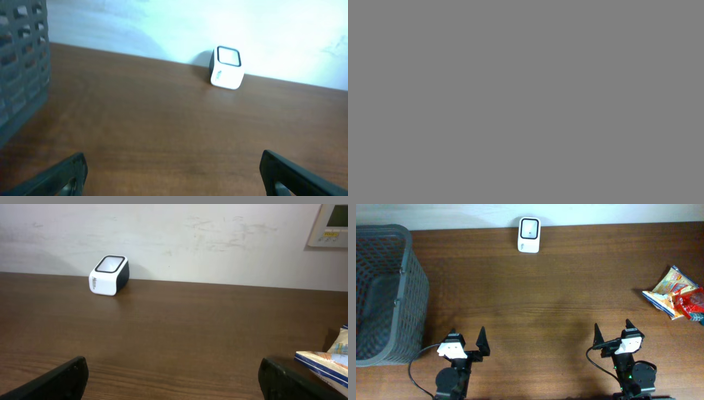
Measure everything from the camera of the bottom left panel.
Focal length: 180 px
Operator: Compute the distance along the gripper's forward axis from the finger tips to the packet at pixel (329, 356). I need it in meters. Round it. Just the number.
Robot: 0.12
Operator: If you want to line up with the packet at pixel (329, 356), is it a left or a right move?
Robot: right
